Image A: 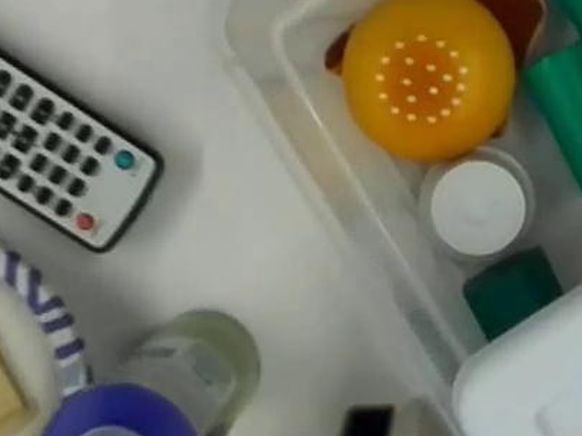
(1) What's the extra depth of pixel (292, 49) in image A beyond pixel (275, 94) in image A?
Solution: About 65 millimeters
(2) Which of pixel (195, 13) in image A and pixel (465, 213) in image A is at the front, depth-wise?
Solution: Pixel (465, 213) in image A
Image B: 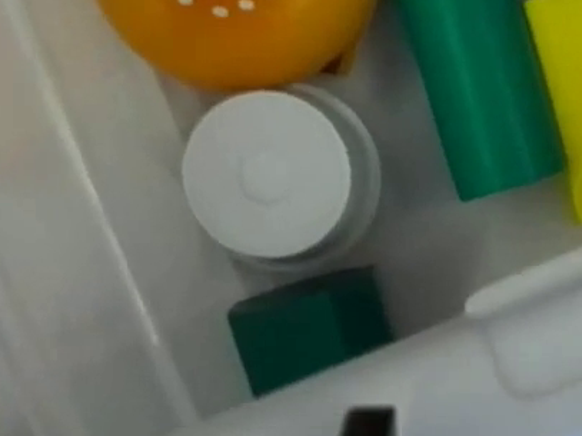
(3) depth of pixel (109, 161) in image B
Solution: About 283 millimeters
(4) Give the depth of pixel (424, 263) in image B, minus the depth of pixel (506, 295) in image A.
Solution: -132 millimeters
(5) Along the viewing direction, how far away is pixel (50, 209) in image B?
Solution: About 286 millimeters
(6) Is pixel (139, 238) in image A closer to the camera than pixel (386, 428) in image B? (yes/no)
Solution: No
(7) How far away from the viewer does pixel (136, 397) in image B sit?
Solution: About 288 millimeters
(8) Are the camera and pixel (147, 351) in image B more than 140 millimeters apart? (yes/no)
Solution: Yes
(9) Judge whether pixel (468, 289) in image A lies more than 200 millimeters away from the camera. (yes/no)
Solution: Yes
